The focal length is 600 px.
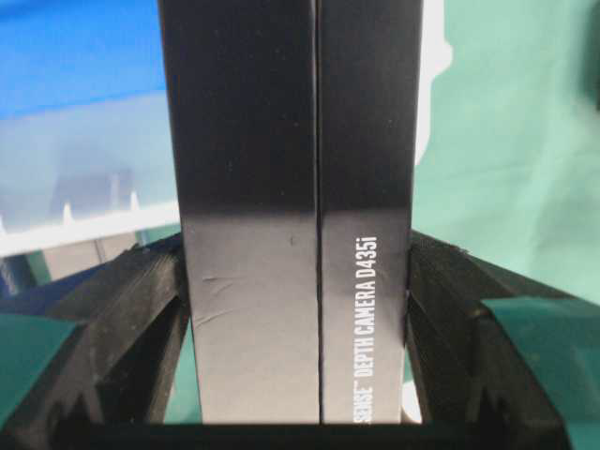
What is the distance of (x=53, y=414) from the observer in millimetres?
92

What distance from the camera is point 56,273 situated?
18.07 inches

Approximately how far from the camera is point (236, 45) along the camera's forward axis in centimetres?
12.5

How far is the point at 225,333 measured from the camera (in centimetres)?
15.0

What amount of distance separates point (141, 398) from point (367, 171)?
0.073 metres

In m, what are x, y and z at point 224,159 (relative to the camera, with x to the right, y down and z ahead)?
(-0.015, -0.014, 0.134)

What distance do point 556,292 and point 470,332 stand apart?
0.057 ft

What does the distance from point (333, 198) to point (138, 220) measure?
159 mm

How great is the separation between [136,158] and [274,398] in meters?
0.304

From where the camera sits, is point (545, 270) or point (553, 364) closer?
point (553, 364)

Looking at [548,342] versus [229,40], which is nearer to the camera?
[548,342]

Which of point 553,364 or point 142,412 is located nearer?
point 553,364

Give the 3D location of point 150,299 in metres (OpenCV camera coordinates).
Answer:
(-0.033, 0.018, 0.139)

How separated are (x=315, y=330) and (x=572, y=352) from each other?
0.238ft

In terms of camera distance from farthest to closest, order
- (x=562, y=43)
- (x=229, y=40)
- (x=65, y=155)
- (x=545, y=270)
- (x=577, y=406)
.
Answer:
(x=545, y=270) → (x=562, y=43) → (x=65, y=155) → (x=229, y=40) → (x=577, y=406)

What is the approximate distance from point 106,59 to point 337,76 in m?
0.273

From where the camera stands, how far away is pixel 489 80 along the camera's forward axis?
0.478 m

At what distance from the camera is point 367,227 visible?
0.465 feet

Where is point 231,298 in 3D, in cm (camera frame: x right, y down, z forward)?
(-1.5, 1.9, 14.7)

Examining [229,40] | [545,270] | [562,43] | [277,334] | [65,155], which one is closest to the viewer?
[229,40]

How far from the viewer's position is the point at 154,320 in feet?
0.467

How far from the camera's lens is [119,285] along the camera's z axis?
4.74 inches

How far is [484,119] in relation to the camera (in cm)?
49.3
